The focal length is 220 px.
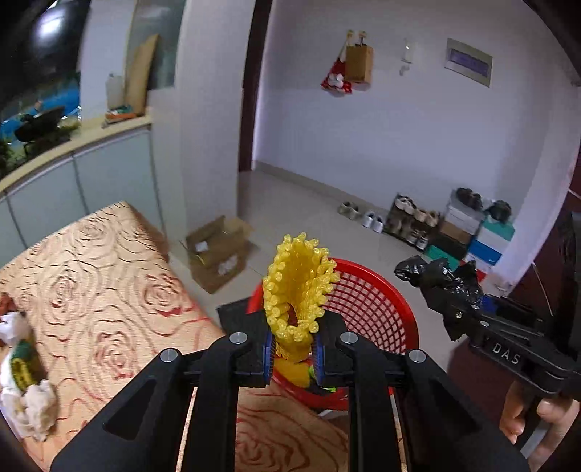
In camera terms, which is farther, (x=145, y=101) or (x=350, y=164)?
(x=350, y=164)

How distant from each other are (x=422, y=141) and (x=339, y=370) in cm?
179.8

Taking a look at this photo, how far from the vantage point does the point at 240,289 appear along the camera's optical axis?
1.070 meters

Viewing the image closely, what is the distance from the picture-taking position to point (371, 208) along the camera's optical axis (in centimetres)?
183.3

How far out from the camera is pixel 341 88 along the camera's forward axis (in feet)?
4.656

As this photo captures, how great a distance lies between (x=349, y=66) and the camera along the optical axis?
50.13 inches

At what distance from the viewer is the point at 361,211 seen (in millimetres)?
1771

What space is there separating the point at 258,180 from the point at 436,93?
1.772 meters

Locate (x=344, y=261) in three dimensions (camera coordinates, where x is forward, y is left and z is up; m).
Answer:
(0.312, -0.076, -0.028)

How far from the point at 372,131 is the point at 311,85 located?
676 millimetres

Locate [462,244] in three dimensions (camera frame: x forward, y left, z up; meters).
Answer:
(1.296, -1.270, -0.023)

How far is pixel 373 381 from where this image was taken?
5.4 centimetres

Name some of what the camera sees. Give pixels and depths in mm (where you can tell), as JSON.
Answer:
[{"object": "yellow foam net sleeve", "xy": [296, 286]}, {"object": "green wrapper", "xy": [21, 378]}, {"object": "red mesh basket", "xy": [367, 301]}, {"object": "rose-patterned table", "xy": [108, 290], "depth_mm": 201}]

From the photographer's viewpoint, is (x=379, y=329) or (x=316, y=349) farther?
(x=379, y=329)

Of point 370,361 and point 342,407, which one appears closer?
point 370,361

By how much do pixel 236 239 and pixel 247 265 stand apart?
0.231 metres

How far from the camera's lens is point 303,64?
1.523 metres

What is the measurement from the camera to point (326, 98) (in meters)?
1.600
